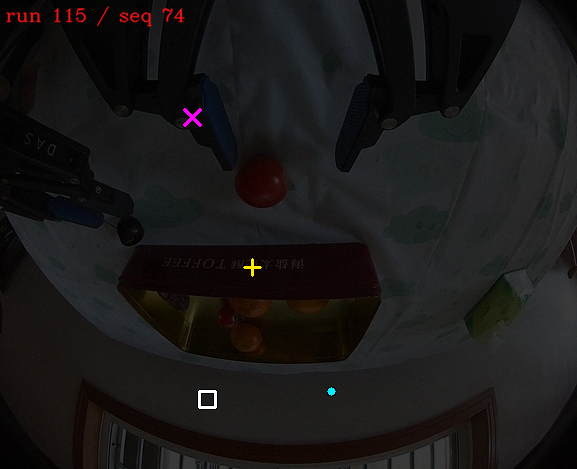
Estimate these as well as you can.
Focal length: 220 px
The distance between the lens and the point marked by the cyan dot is 20.1 inches.
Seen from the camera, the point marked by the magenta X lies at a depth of 2.8 inches.
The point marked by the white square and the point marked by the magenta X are 28.7 inches apart.
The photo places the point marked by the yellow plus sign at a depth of 6.6 inches.
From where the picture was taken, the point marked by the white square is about 19.0 inches away.
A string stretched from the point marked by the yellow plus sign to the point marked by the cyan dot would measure 23.4 inches.
